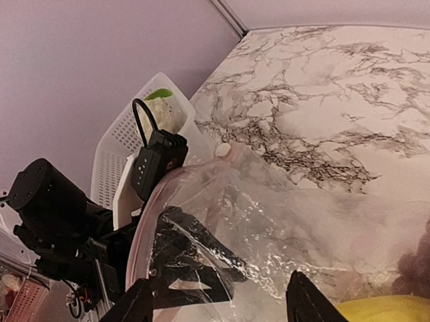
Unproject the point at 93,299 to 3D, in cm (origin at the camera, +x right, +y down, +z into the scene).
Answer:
(-25.3, 28.7, 44.2)

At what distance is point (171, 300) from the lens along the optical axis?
169mm

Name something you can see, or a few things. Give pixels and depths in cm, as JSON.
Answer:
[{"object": "pink zip strip", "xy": [150, 215], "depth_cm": 17.4}]

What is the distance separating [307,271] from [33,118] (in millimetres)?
672

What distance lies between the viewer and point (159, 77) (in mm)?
611

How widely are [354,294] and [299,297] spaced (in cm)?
17.6

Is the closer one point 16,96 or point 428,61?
point 428,61

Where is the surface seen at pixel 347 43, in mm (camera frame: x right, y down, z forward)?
(236, -210, 386)

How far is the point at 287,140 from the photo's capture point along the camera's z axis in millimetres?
366

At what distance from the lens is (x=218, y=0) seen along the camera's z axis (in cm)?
65.7

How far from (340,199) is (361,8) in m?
0.372

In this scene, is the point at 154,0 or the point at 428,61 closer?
the point at 428,61

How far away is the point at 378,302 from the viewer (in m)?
0.171

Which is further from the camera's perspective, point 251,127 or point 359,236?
point 251,127

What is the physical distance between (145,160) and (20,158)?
580 mm

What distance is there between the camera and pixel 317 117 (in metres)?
0.350

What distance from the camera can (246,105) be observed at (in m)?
0.480

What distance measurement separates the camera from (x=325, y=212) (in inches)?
10.59
